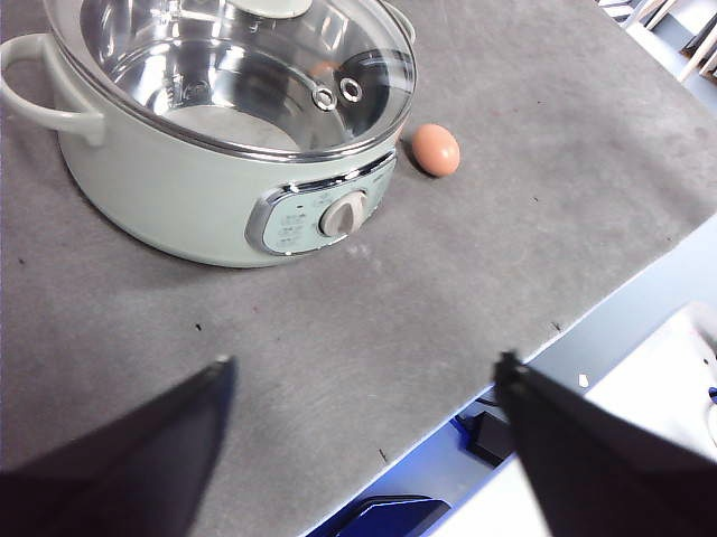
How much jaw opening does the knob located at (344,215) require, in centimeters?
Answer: 3.9 centimeters.
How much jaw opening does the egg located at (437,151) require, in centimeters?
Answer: 4.7 centimeters.
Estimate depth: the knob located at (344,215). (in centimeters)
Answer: 34.5 centimeters.
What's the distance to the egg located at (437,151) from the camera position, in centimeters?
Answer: 51.4 centimeters.
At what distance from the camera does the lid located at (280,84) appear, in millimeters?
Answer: 455 millimeters.
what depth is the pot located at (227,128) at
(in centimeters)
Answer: 45.8 centimeters.
